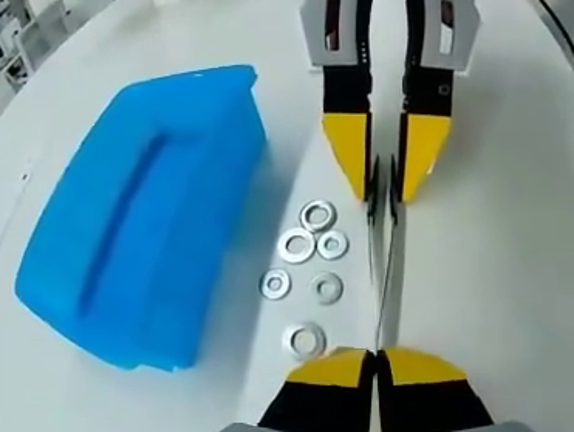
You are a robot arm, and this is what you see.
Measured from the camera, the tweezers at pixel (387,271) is 6 inches away.
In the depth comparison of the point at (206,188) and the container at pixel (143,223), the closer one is the point at (206,188).
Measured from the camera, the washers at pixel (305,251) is 6 inches away.
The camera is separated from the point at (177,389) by 6 inches.
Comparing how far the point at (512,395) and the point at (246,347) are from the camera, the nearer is the point at (512,395).
